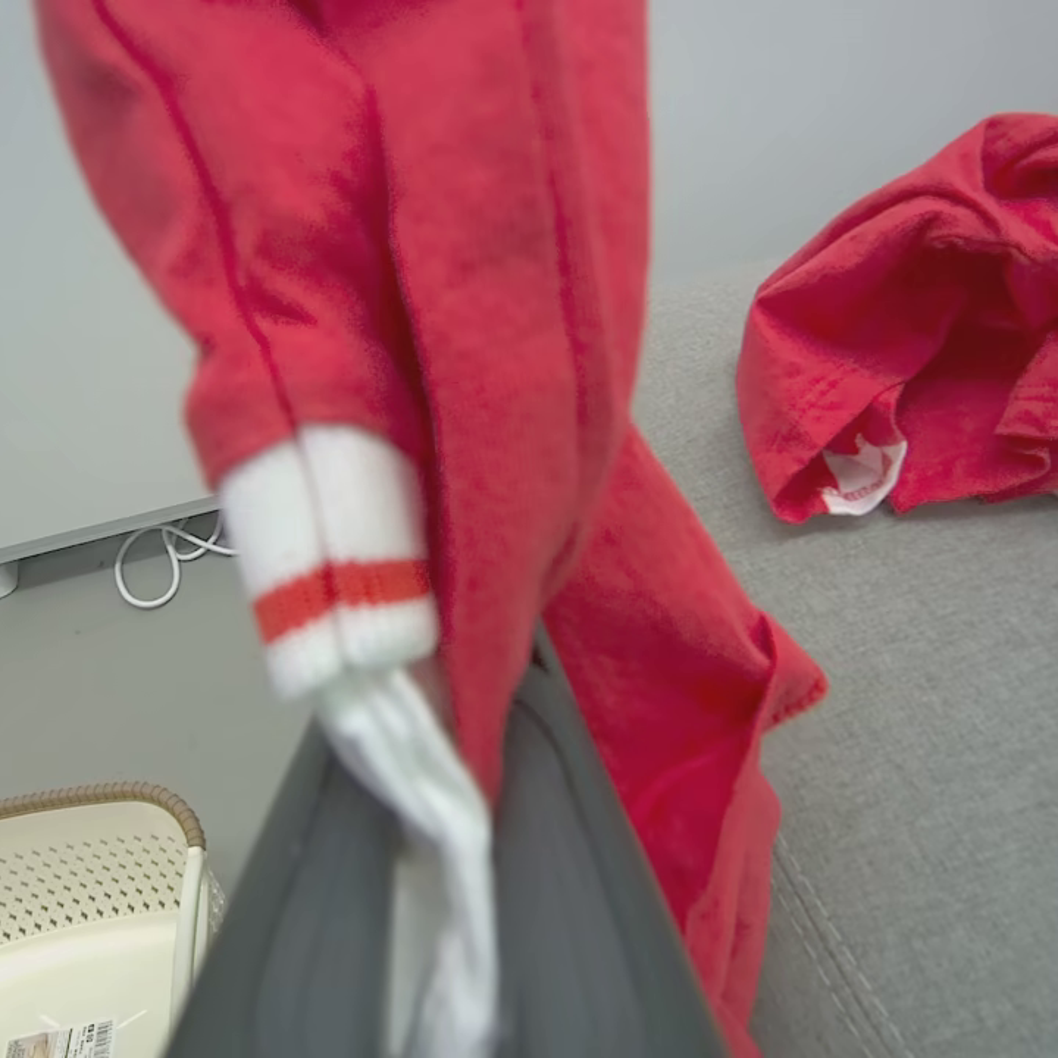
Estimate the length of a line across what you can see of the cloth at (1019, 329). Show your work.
Real size ~ 12.7 cm
Edges: (1009, 114), (1028, 495)
Size in pixels = sqrt((1028 - 1009)**2 + (495 - 114)**2) = 381 px
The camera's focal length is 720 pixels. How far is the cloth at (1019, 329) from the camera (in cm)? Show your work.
Distance = focal length * real size / size in pixels = 720 * 12.7 / 381 = 24.0 cm
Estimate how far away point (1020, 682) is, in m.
0.21
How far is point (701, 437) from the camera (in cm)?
33.4
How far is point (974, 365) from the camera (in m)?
0.26
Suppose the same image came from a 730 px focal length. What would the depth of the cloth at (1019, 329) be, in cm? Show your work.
Distance = focal length * real size / size in pixels = 730 * 12.7 / 381 = 24.3 cm
